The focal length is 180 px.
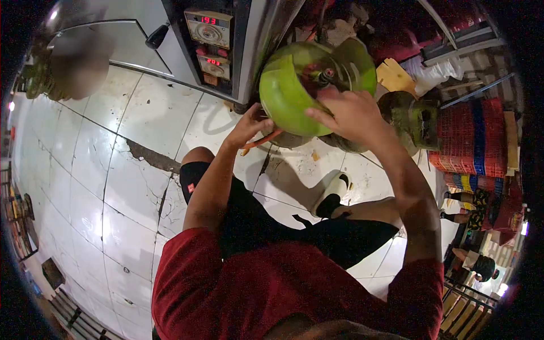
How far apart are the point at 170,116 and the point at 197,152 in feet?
1.229

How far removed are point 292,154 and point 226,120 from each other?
1.169 ft

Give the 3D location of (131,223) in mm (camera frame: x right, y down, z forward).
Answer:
(-752, 318, 708)

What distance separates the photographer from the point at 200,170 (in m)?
0.515

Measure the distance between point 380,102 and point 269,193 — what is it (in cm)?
63.6

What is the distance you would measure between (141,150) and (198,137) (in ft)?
1.044

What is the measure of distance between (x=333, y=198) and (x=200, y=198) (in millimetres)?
657

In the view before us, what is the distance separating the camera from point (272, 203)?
0.813 metres

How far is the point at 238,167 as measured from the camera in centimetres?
79.3

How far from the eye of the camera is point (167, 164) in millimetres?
732

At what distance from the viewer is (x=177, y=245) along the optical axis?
259 mm

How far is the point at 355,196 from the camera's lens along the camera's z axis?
91.8 centimetres

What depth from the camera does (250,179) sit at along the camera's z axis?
2.664ft

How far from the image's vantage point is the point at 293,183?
857mm

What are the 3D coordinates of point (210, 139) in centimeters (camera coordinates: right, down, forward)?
(-26.1, -12.1, 76.3)

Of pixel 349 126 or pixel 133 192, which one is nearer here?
pixel 349 126

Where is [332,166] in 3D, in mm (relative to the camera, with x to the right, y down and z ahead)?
(345, 5, 886)

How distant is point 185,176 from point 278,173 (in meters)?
0.464

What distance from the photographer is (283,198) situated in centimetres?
85.5

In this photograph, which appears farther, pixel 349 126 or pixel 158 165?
pixel 158 165
